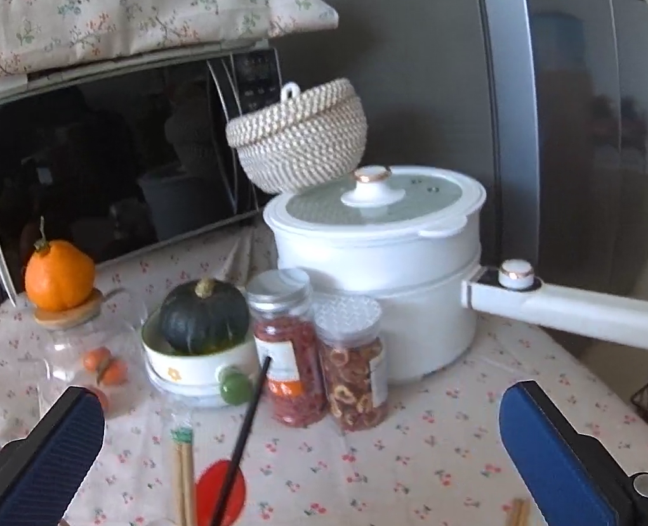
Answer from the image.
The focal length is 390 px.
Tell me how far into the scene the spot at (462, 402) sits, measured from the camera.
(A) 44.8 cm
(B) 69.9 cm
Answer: A
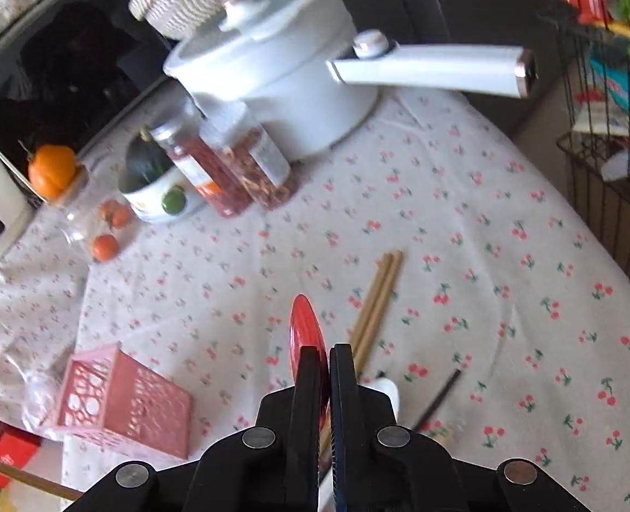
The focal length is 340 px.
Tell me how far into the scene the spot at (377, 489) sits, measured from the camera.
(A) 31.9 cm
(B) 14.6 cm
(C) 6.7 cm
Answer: C
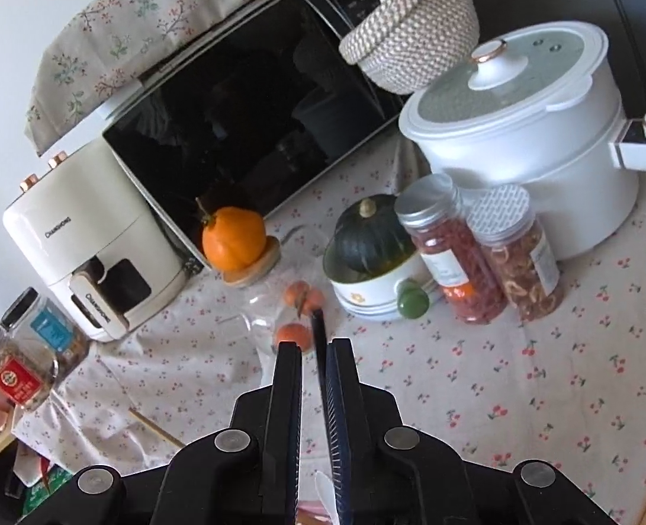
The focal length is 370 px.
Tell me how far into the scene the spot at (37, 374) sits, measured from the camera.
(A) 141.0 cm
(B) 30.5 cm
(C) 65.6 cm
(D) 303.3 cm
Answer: C
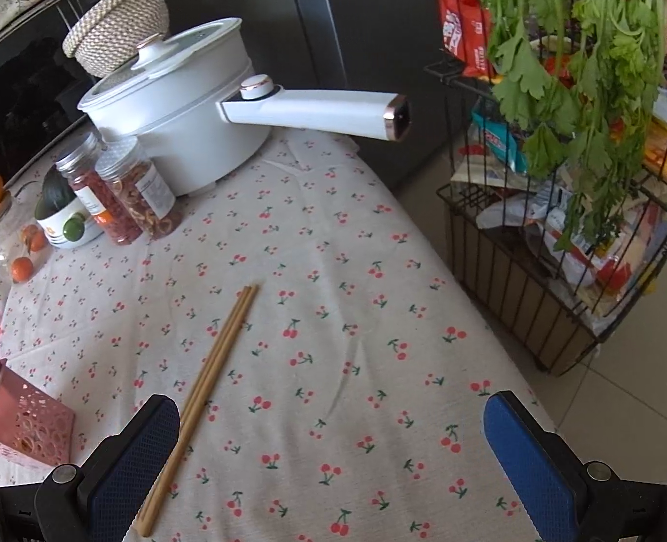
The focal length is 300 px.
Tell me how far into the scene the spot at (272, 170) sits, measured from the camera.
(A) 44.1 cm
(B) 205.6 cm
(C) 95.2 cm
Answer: A
